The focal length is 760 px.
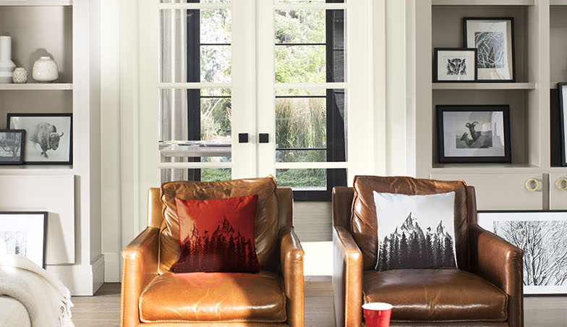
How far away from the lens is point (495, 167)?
182 inches

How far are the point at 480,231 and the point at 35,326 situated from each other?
1.92 metres

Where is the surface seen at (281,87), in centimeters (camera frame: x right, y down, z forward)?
(-1, -49, 490)

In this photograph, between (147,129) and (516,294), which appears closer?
(516,294)

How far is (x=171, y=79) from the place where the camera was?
16.1 feet

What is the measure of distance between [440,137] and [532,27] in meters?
0.88

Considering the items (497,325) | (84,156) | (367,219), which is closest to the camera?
(497,325)

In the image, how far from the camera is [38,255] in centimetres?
447

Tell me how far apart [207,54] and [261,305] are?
2348 mm

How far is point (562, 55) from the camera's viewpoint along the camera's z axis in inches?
192

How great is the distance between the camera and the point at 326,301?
14.5 ft

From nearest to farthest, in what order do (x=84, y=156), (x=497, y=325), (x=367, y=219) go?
(x=497, y=325) < (x=367, y=219) < (x=84, y=156)

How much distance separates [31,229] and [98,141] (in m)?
0.66

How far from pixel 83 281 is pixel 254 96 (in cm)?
155

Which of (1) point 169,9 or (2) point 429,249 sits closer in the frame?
(2) point 429,249

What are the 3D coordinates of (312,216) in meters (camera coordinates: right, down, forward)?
(0.19, 0.34, 4.95)

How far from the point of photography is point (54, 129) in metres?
4.78

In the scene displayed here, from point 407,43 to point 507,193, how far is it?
109 cm

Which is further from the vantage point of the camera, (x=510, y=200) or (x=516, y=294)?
(x=510, y=200)

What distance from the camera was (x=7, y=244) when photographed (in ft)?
14.6

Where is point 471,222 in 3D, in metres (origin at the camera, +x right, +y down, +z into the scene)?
(0.87, 0.27, 3.57)

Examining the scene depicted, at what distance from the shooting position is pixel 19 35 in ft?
15.8

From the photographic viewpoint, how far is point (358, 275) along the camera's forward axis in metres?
2.97
